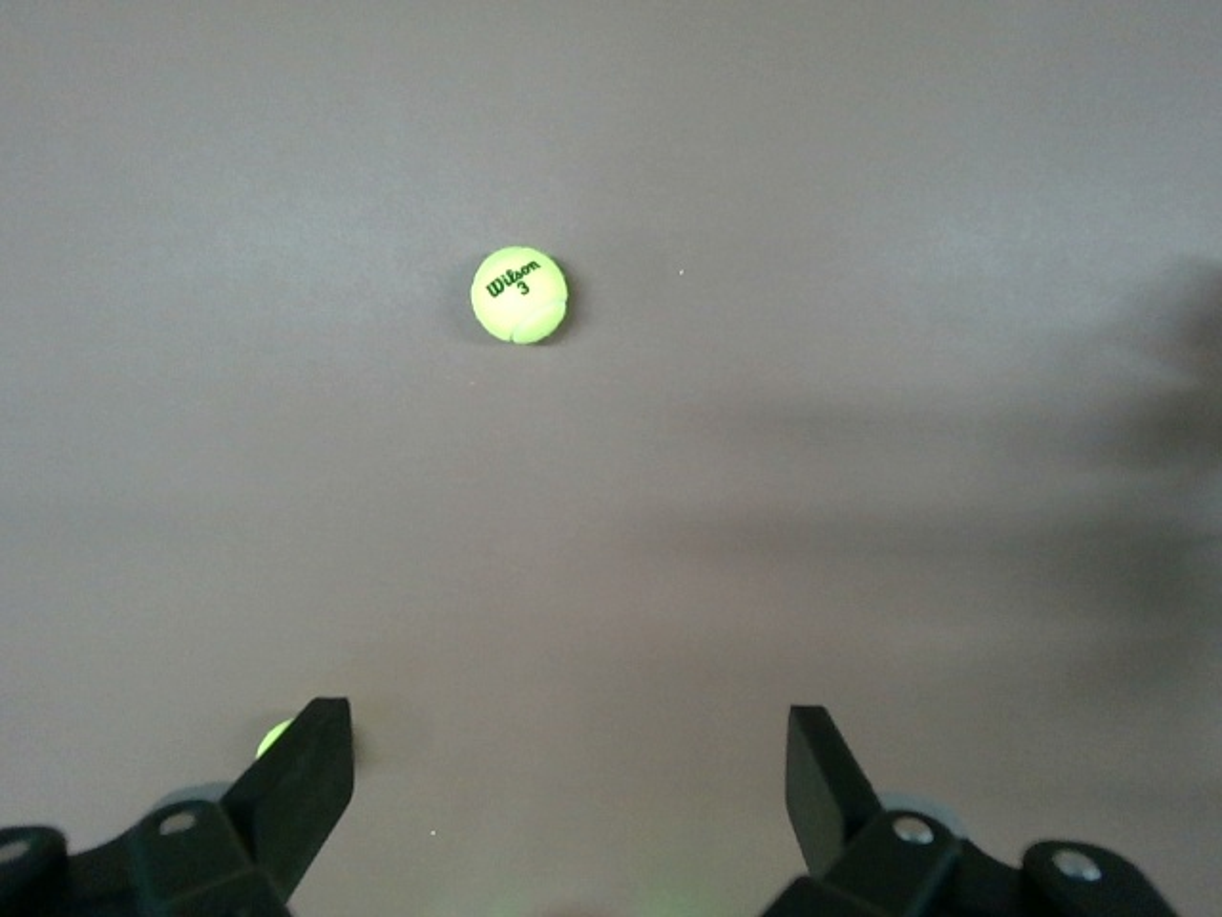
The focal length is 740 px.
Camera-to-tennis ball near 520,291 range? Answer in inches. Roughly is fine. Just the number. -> 20
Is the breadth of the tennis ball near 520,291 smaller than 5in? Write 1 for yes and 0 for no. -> 1
